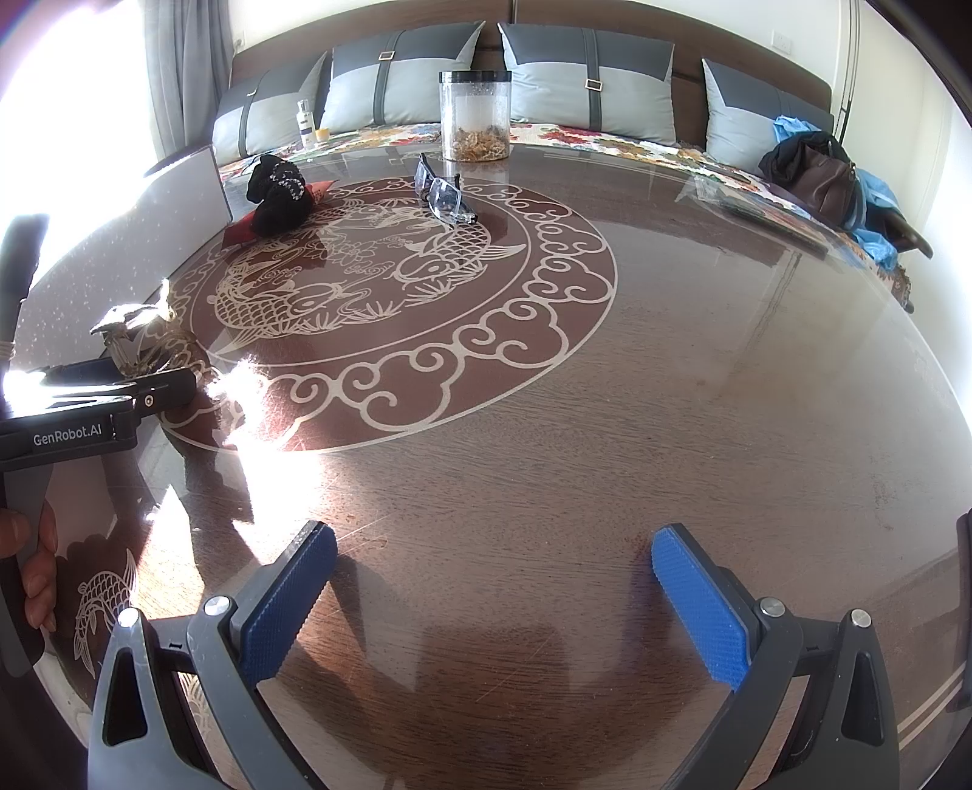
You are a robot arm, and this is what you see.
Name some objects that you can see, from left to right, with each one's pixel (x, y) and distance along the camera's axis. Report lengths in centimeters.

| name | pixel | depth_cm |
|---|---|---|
| red packet | [239, 232] | 23.1 |
| black scrunchie | [284, 199] | 22.6 |
| eyeglasses | [443, 197] | 23.7 |
| clear plastic jar | [475, 105] | 30.7 |

